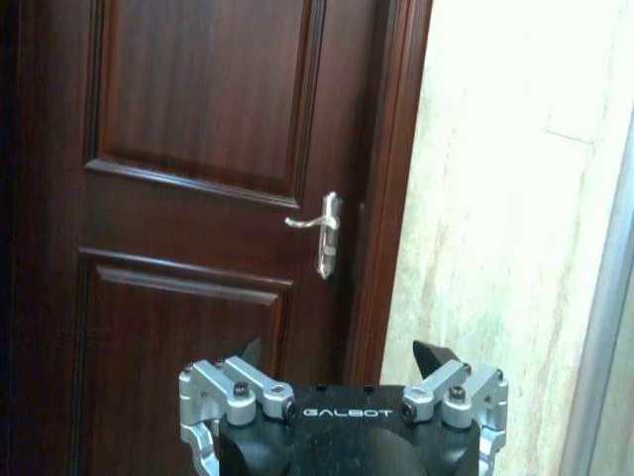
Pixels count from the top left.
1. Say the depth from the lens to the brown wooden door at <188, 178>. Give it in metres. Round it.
about 0.66m
